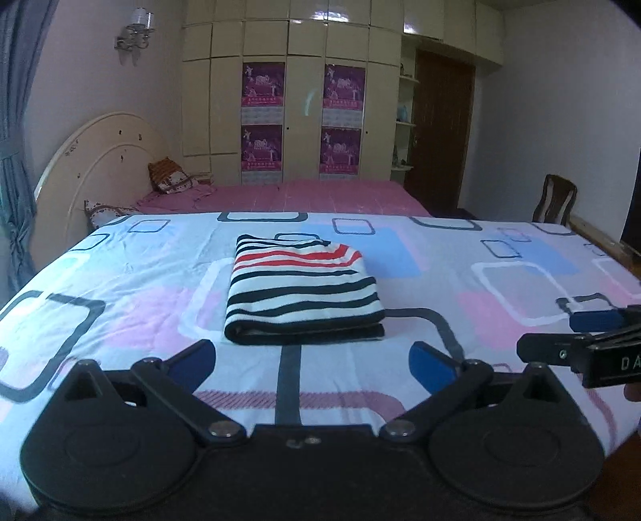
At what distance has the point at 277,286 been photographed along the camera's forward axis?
42.5cm

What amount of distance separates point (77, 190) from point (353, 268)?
51.96 inches

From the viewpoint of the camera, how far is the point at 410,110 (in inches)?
112.71

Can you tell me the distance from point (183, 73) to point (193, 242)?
245.6 centimetres

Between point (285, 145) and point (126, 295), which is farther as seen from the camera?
point (285, 145)

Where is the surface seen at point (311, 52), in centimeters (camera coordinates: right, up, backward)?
(-2.7, 198.9, -215.8)

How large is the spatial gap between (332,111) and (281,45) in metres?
0.813

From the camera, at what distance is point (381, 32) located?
208.1 cm

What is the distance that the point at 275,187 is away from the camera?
214.3 cm

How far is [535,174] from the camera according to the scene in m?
2.165

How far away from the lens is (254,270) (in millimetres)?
457

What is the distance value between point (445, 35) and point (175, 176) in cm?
290.6

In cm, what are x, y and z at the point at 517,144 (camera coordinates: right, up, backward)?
(209.9, 132.4, -235.5)

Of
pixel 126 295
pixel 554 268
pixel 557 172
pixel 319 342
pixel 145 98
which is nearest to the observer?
pixel 319 342

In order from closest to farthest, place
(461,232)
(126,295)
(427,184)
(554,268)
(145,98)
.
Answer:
(126,295), (554,268), (461,232), (145,98), (427,184)

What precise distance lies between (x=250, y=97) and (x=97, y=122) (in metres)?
1.590

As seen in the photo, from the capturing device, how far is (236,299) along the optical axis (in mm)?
411

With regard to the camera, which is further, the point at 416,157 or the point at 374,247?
the point at 416,157

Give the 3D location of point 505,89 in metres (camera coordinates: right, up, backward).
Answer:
(2.115, 2.028, -2.317)

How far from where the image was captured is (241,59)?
2121 millimetres

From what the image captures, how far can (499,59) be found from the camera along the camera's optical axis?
2.206 metres

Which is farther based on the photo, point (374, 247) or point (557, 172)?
point (557, 172)

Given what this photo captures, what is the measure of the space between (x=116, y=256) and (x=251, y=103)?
7.710ft
